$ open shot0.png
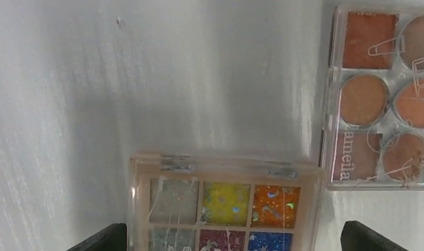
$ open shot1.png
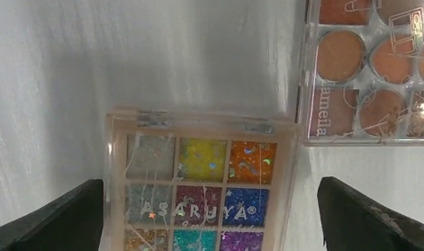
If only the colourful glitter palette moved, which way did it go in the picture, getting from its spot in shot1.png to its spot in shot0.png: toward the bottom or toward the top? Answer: toward the bottom
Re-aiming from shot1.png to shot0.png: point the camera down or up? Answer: up
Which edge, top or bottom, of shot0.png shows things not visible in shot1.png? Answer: top
